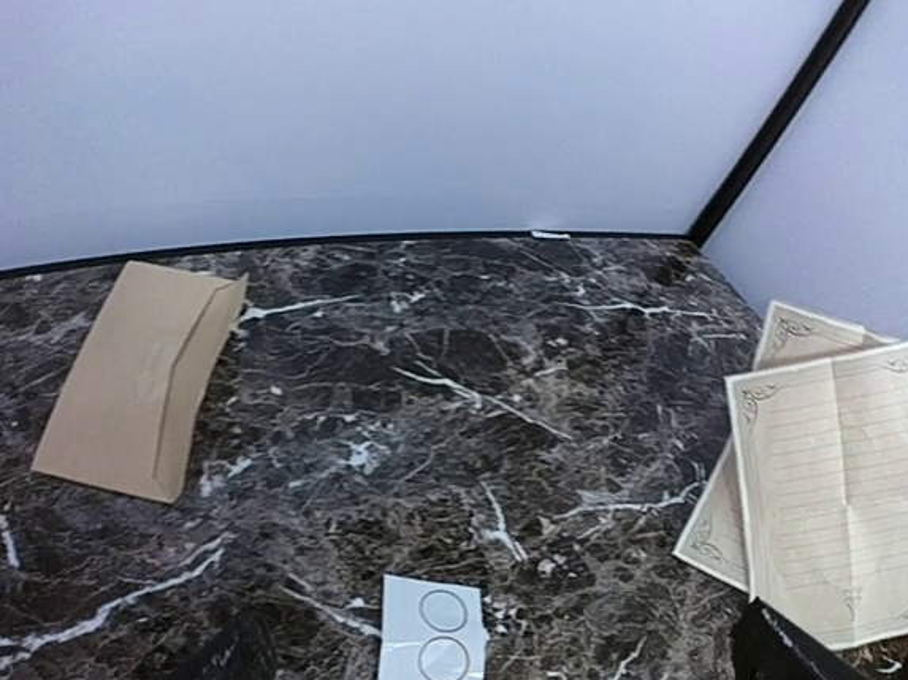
Does hugging the right side of the frame give more or less clearance from the paper near (840, 485) than hugging the left side?
Less
If the robot turns its camera a little to the right, does the envelope move toward the middle of the view?
No
In standard image pixel coordinates, would the check x(the small white sticker card near (434, 636)) > x(the envelope) pass?
Yes
In the camera's view, shifting the gripper which way, left or right, would narrow the sideways gap to the small white sticker card near (434, 636)?
Left
